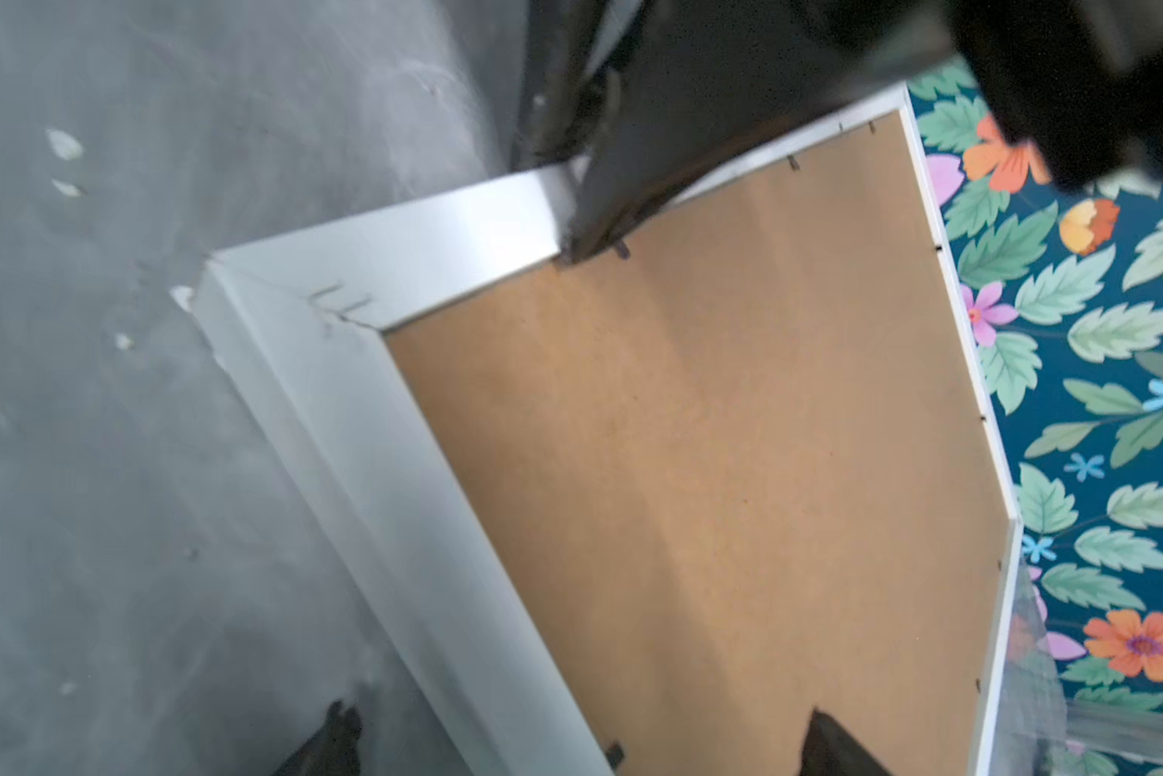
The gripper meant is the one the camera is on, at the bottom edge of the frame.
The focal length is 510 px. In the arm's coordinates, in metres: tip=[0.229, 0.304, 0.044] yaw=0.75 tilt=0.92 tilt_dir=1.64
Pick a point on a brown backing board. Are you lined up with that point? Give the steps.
Brown backing board: pixel (705, 411)
Spot straight below the gripper: (524, 721)
Error right in the image: about 0.072 m
Error up in the image: about 0.075 m
Image right, in the arm's axes = (cos(yaw), sin(yaw)) = (cos(0.75), sin(0.75)) = (0.732, 0.682)
Image up, in the arm's axes = (-sin(yaw), cos(yaw)) = (-0.682, 0.732)
Move = error right * image right + error up * image up = 0.072 * (0.732, 0.682) + 0.075 * (-0.682, 0.732) = (0.002, 0.104) m
Goal = tip + move = (0.229, 0.304) + (0.002, 0.104) = (0.231, 0.408) m
Length of the move = sqrt(0.002^2 + 0.104^2) = 0.104 m
Lined up (within 0.02 m)? 0.104 >= 0.02, so no
